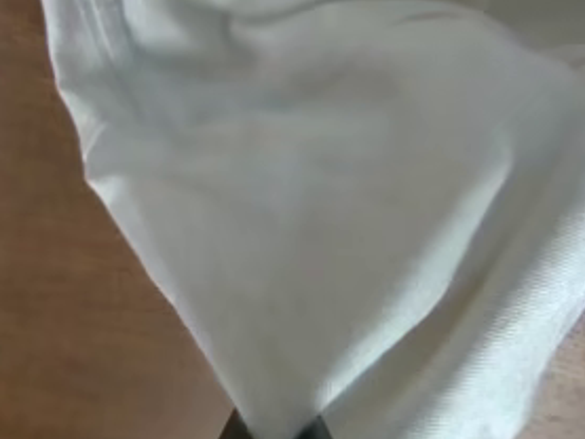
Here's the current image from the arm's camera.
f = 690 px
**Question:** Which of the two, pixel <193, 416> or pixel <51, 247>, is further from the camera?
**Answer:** pixel <193, 416>

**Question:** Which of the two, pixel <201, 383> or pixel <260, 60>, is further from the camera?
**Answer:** pixel <201, 383>

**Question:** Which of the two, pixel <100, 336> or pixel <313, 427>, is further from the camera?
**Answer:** pixel <100, 336>

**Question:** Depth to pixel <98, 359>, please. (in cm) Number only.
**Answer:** 23.4

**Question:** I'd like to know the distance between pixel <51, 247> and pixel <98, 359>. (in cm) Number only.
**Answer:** 4.7

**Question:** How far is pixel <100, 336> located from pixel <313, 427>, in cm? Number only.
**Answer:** 16.1

